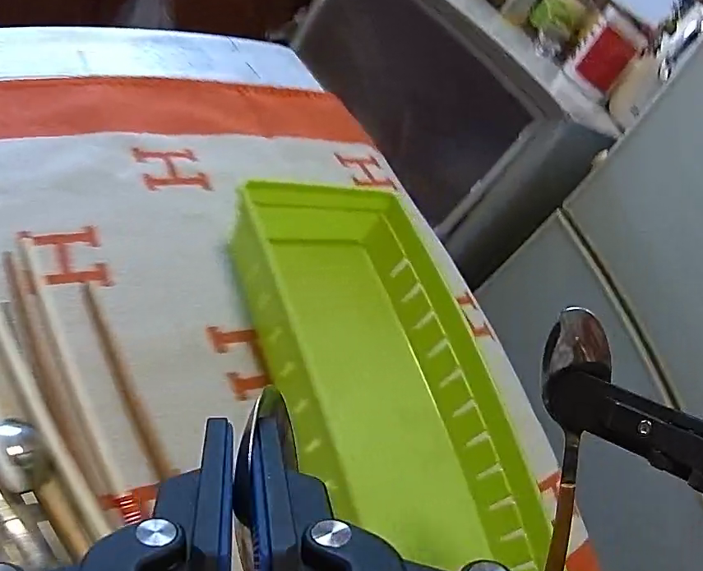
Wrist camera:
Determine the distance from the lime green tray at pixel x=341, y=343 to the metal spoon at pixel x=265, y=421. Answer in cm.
19.0 centimeters
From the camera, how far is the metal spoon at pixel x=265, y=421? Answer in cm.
11.6 centimeters
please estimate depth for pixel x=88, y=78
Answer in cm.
34.5 centimeters
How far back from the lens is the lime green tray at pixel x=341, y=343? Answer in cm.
30.6 centimeters
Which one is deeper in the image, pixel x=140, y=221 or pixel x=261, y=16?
Pixel x=261, y=16
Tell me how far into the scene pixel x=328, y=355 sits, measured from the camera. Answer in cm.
29.5 centimeters
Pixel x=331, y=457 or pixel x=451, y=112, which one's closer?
Pixel x=331, y=457
